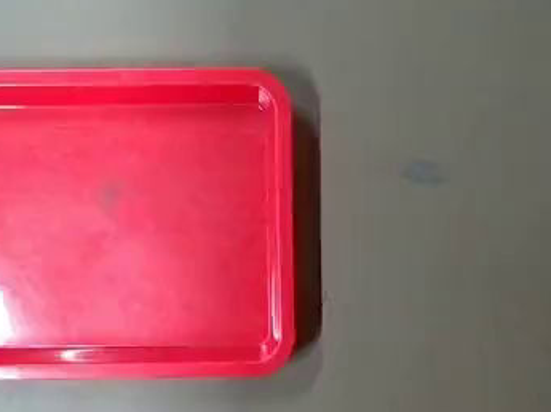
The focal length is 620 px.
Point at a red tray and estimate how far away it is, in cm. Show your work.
Location: (98, 214)
Edge pixels: (94, 71), (97, 378)
Size in the image = √((97 − 94)² + (378 − 71)²) = 307 px
Real size ≈ 26.2 cm
Distance = focal length × real size / size in the image = 620 × 26.2 / 307 = 52.9 cm
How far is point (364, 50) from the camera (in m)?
0.549
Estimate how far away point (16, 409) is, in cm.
57.3
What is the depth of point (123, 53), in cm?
54.4
